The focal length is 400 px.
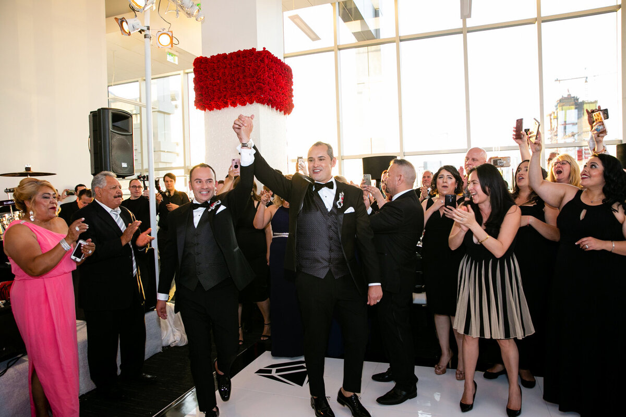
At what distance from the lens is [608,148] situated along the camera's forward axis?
8.40 metres

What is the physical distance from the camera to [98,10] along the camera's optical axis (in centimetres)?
813

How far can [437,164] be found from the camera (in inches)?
368

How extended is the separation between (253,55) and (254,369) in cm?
355

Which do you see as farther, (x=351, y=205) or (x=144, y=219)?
(x=144, y=219)

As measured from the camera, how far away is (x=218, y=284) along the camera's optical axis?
2.71 metres

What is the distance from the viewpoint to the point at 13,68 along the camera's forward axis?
659 cm

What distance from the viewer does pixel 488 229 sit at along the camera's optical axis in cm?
266

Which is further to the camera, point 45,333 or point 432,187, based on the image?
point 432,187

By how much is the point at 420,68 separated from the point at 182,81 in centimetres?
695

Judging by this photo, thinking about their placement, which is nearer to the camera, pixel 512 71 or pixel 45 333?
pixel 45 333

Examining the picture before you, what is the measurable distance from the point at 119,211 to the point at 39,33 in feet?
19.3

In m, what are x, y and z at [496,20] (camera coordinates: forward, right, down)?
(8.85, 4.05, -4.15)

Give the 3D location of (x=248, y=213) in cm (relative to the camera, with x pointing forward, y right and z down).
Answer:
(415, -66, 5)

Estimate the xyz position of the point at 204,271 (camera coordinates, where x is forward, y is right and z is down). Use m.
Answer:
(2.66, -0.72, 0.42)

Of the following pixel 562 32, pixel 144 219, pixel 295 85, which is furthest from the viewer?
pixel 295 85

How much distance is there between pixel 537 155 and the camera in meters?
2.79

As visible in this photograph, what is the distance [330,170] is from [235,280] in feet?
3.17

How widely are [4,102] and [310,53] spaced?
648 cm

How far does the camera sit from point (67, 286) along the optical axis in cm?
269

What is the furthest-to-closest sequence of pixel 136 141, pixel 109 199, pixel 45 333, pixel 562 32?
pixel 136 141 > pixel 562 32 > pixel 109 199 > pixel 45 333

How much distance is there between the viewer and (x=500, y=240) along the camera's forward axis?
257cm

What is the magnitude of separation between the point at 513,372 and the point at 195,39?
10.4m
